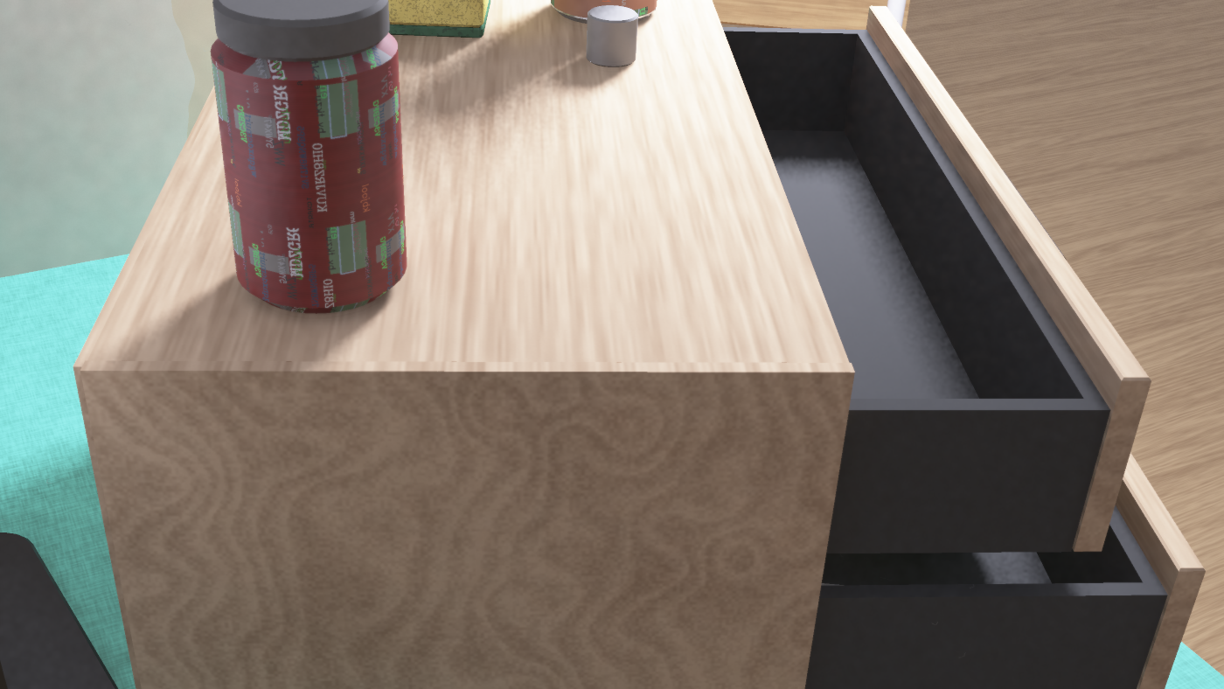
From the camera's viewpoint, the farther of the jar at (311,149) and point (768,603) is point (768,603).
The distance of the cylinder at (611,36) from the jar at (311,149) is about 31.0 centimetres.
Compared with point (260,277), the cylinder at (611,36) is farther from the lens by 24.0 centimetres.
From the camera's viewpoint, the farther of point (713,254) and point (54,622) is point (54,622).
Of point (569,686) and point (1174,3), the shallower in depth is point (569,686).
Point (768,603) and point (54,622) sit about 44.6 centimetres from each other.
